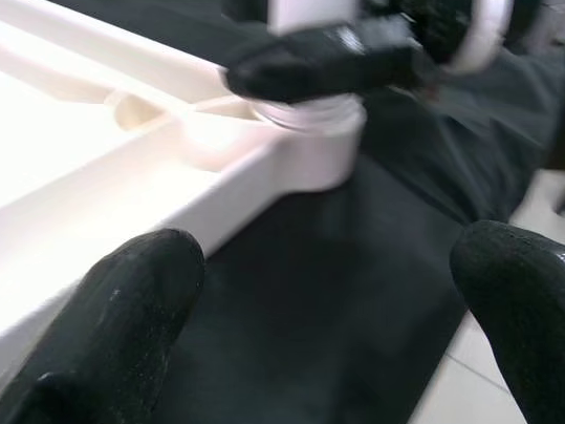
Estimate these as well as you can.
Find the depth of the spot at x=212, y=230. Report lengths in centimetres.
16.0
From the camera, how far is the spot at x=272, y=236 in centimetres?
18.2
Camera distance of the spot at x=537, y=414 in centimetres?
6.9
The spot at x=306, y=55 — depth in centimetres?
14.7
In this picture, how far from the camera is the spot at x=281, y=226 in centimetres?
18.7
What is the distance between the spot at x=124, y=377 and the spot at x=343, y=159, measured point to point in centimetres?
15.7
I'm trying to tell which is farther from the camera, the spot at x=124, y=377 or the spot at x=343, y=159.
spot at x=343, y=159
